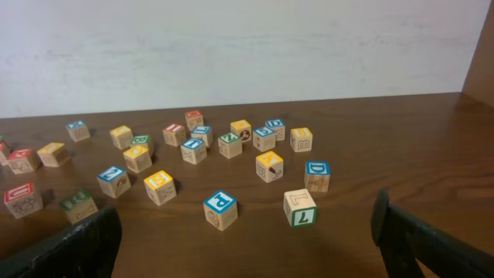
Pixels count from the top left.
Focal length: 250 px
> Which direction, right or left in the image, do you nudge the block at (x=220, y=204) to move it nearer the cube at (x=299, y=205)?
A: left
B: right
B
> Camera's view: is leftward or rightward the way to push the block at (x=220, y=204) so it ends up touching the cube at (x=299, y=205)?
A: rightward
B: leftward
A
